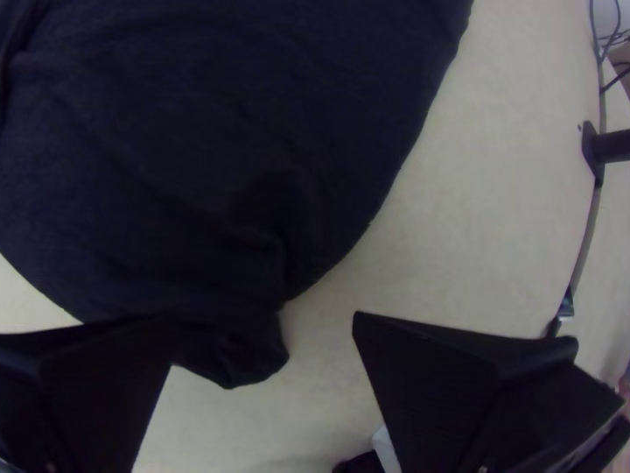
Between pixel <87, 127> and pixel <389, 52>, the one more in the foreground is pixel <87, 127>.
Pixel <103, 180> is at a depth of 0.134 m.
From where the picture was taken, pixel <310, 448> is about 0.163 m away.
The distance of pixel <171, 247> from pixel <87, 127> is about 0.091 m.
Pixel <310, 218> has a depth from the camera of 0.151 m.
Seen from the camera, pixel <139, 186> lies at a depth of 0.138 m.
